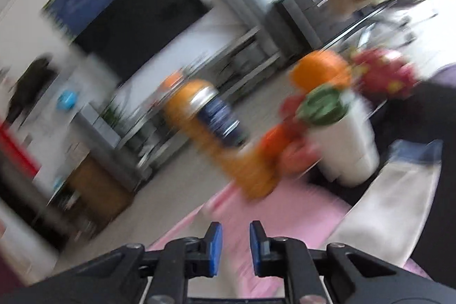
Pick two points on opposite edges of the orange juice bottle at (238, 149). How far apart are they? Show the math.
True size ≈ 26.6 cm
Edges: (175, 90), (276, 184)
Apparent size = √((276 − 175)² + (184 − 90)²) = 138 px
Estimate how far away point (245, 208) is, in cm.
53.9
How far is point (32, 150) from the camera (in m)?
2.20
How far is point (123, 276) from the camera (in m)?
0.07
